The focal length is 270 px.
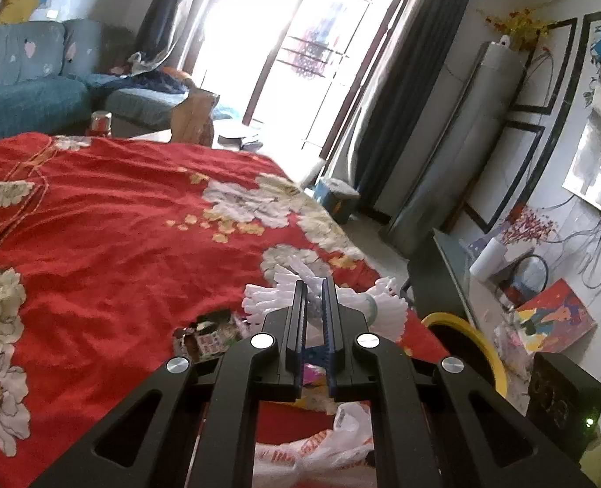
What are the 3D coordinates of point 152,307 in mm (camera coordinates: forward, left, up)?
(241, 151, -67)

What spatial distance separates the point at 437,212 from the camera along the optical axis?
71.02 inches

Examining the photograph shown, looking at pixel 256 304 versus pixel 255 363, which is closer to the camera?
pixel 255 363

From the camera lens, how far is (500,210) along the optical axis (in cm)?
134.9

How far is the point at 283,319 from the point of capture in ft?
0.31

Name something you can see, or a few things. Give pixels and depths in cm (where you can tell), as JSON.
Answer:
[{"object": "red flowered cloth", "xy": [106, 218], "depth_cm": 29.7}, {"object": "cardboard bag", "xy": [193, 117], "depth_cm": 84.9}, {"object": "white foam fruit net", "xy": [347, 302]}, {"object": "yellow-rimmed bin", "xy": [470, 341], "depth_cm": 53.6}, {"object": "sofa", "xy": [26, 78]}, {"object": "bright window", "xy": [303, 34]}]

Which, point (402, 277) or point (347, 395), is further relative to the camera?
point (402, 277)

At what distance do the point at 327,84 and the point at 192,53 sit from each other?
136.1cm

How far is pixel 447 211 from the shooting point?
180.3 centimetres

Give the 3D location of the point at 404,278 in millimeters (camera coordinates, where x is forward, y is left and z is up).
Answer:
(1671, -673, -235)

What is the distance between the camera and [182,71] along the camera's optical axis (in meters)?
1.98

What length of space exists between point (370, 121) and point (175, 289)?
1883mm

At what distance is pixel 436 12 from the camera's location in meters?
1.27

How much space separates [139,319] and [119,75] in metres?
2.45

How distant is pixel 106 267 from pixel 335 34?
2.47m

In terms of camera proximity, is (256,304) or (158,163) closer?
(256,304)

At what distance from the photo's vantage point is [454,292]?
0.94 meters

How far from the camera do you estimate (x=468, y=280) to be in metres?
0.99
